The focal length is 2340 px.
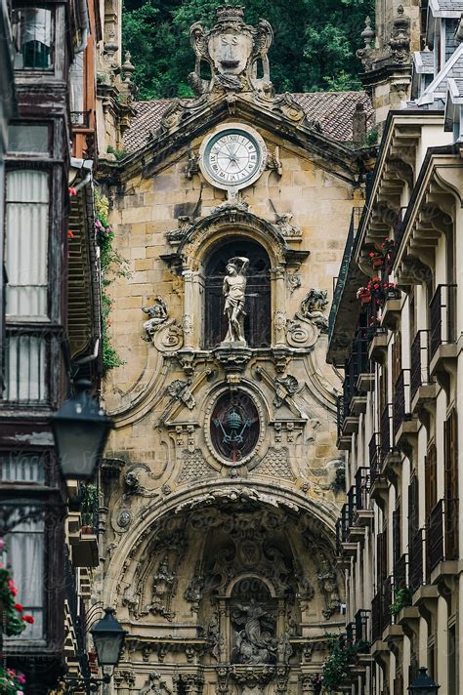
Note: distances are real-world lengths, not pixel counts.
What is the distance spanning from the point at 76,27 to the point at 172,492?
95.0 feet

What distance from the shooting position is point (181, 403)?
196 feet

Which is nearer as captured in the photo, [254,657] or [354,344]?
[354,344]

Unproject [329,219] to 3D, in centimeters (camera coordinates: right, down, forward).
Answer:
(255, -334, 6088)

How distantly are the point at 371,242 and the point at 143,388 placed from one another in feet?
66.7

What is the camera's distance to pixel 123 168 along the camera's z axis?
61.3 m

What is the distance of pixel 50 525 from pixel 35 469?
0.73 m

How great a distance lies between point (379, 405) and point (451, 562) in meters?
11.8

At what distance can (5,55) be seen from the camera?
1855cm

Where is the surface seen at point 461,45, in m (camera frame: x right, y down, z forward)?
(3.29, -4.32, 33.50)

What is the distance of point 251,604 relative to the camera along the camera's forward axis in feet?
204

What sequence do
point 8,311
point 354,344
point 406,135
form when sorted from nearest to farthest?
point 8,311, point 406,135, point 354,344

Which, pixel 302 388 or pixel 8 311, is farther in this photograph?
pixel 302 388

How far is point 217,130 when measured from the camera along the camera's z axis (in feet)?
199

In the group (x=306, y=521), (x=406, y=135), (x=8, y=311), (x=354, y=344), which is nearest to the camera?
(x=8, y=311)

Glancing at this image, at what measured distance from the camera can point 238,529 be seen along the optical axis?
6069cm

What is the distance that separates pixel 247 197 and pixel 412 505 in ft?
88.0

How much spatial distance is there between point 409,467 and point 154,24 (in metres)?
45.3

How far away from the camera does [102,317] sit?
47406mm

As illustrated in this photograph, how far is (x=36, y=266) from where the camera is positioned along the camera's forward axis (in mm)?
26719

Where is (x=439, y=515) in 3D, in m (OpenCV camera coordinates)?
(2.67, 2.17, 30.16)

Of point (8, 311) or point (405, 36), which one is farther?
point (405, 36)

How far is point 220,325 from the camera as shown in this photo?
60.6 meters
